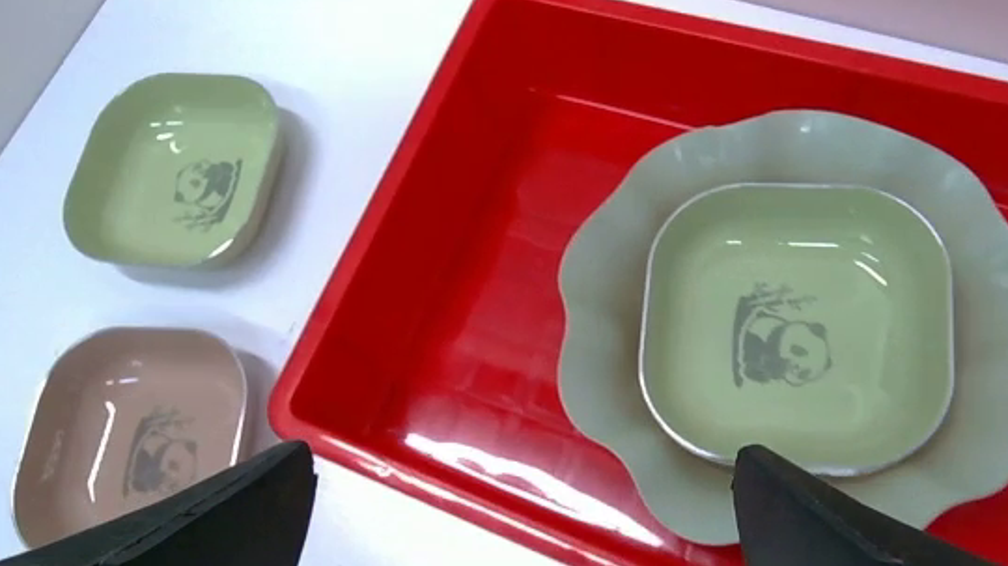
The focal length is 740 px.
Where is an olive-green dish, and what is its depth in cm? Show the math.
Location: (174, 167)
Edge pixels: (168, 266), (177, 74)
Apparent size = sqrt((177 - 168)^2 + (266 - 74)^2) = 192 px
Real size ≈ 13.6 cm
Distance from the camera = focal length * real size / apparent size = 740 * 13.6 / 192 = 52.4 cm
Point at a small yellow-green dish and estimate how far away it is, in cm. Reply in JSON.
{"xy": [799, 327], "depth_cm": 37.1}
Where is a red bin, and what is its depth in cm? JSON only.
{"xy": [493, 260], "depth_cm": 45.4}
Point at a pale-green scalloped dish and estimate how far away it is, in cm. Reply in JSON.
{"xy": [997, 296], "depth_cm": 33.5}
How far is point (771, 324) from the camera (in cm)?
37.4
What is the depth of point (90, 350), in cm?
45.4
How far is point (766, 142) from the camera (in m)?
0.373
